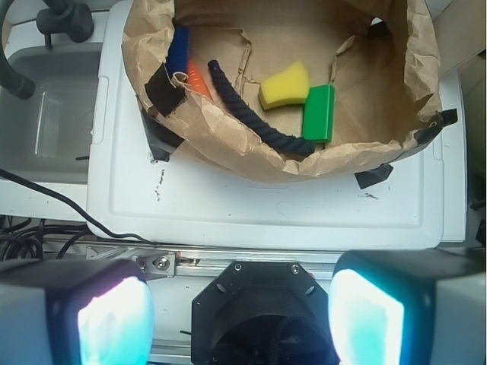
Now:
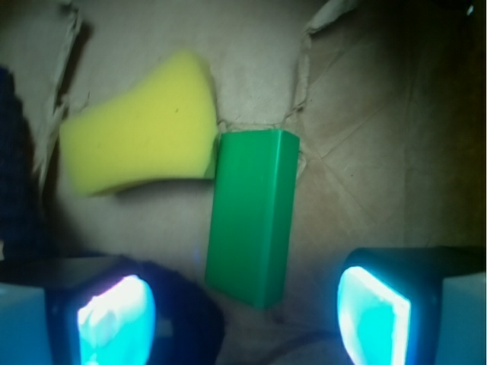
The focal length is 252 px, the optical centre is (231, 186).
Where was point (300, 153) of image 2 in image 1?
[334, 96]
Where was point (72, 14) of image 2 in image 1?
[248, 44]
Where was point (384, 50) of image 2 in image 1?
[362, 60]
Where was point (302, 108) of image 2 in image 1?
[333, 80]
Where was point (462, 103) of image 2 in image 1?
[392, 77]
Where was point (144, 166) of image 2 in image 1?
[287, 95]
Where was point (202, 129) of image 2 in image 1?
[305, 84]
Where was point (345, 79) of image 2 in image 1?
[348, 70]
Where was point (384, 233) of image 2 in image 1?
[366, 126]
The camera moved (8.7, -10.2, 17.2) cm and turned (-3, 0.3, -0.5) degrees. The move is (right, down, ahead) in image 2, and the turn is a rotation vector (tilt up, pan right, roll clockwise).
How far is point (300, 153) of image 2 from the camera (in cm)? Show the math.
Match in image 1: (334, 96)
Lens distortion: small
Without the rotation = (334, 96) rotated by (3, -0.3, 0.5) degrees = (335, 82)
Shift in y = 82 − 153 = -71 px
Pixels from centre = 82 − 186 = -104 px
Depth = (focal length × move down − pixels from centre × move ahead) / shift = (252 × (-10.2) − (-104) × 17.2) / (-71) = (-2570.4 − (-1788.8)) / (-71) = -781.6 / (-71) = 11.0 cm
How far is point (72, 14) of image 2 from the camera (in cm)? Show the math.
Match in image 1: (248, 44)
Lens distortion: too large to triangulate
Depth ≈ 10.0 cm
